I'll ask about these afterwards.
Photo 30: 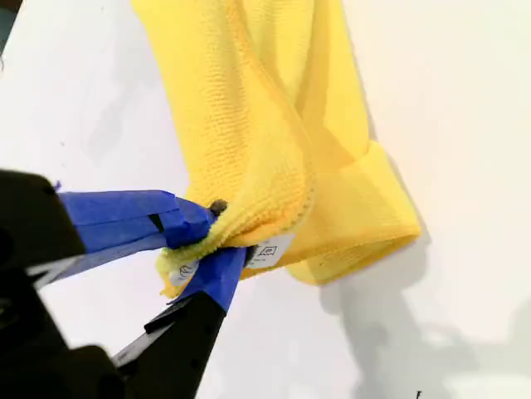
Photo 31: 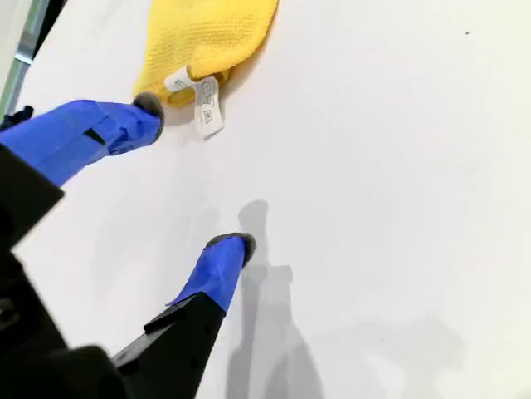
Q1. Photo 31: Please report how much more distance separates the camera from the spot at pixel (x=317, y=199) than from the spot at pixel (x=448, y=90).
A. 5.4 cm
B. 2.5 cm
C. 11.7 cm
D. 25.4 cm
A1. B.

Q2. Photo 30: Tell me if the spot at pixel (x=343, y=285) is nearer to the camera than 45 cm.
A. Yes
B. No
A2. A.

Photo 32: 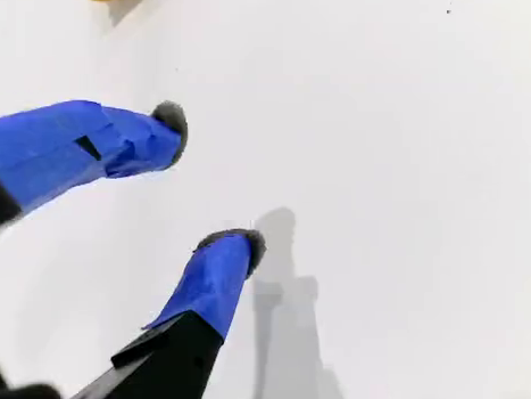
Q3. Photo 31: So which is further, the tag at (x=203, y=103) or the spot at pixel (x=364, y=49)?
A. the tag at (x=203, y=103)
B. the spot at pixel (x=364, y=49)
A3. A.

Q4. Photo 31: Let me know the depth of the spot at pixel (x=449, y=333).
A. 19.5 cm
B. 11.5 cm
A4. B.

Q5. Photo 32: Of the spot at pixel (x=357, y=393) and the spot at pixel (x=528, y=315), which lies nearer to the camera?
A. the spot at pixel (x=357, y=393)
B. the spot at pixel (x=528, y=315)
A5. B.

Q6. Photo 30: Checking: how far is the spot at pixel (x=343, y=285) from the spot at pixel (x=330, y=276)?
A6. 1.1 cm

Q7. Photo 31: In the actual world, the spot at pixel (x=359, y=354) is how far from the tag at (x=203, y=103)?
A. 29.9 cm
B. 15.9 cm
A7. B.

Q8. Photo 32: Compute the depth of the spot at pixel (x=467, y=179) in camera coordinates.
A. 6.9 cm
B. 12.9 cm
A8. B.

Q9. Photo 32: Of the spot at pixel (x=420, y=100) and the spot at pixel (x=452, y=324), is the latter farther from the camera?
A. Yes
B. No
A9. B.

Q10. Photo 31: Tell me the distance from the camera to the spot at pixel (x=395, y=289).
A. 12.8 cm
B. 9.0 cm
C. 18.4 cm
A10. A.

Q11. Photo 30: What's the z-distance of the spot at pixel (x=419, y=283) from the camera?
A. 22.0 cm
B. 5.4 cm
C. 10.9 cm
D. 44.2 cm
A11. A.

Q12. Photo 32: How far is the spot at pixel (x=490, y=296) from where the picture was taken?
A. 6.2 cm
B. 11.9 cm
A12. B.

